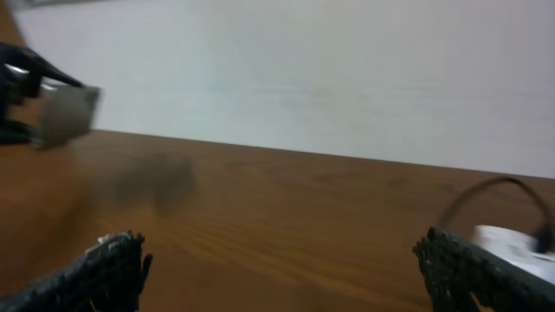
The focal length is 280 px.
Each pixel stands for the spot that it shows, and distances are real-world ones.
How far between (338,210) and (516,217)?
0.255 m

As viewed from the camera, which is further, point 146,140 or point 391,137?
point 146,140

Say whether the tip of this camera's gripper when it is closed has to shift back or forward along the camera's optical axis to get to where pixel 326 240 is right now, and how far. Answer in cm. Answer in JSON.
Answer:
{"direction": "forward", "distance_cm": 30.4}

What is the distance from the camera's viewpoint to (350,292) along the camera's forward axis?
32.3 centimetres

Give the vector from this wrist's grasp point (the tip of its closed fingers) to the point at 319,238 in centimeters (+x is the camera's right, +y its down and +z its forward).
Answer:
(6.4, 8.6, 30.9)

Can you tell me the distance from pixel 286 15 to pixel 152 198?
0.438 m

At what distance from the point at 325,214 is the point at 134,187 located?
39.0cm

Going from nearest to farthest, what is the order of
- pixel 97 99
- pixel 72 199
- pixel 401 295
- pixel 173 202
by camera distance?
pixel 401 295, pixel 97 99, pixel 173 202, pixel 72 199

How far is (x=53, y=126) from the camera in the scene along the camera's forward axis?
1.098 feet

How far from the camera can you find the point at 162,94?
75.3 cm

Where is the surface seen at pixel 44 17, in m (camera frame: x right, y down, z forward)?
(-0.652, -0.388, 0.790)

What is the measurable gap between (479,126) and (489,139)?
1.28 inches

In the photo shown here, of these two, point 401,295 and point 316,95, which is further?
point 316,95

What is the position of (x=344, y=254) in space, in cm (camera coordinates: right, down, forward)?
(9.3, 13.3, 37.4)

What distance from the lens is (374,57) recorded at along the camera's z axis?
1.707 ft

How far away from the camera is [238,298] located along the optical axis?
1.076 feet

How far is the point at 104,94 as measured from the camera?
841 millimetres

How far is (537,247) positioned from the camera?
28.8 centimetres

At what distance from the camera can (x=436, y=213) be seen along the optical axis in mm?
429

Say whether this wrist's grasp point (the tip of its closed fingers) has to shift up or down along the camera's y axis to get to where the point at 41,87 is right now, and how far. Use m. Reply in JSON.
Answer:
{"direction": "up", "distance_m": 0.130}

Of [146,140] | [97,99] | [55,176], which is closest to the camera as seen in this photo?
[97,99]

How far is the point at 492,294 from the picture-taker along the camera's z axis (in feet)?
0.201

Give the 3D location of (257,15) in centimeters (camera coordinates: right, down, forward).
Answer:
(-3.6, -28.2, 56.6)

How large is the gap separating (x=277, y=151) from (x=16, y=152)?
76.5 centimetres

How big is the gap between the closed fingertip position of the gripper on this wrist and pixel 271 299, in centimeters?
26.4

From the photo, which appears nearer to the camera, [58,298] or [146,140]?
[58,298]

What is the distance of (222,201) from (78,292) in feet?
1.454
